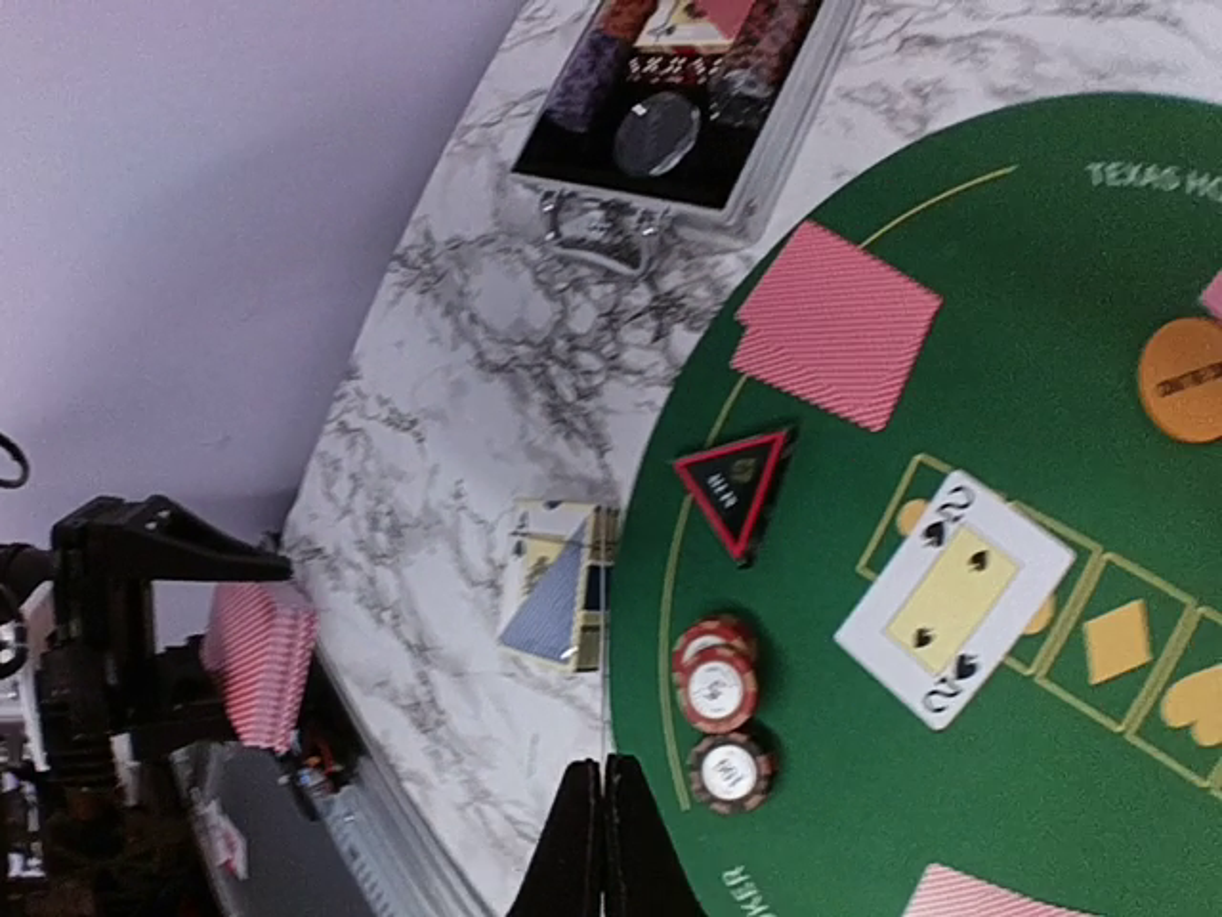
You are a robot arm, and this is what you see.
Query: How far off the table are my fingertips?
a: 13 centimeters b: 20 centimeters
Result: b
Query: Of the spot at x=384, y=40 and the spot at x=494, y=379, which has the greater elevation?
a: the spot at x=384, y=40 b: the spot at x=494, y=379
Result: a
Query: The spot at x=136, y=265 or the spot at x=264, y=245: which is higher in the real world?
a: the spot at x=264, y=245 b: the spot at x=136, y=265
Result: b
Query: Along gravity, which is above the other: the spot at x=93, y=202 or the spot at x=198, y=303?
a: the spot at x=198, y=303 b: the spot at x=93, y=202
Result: b
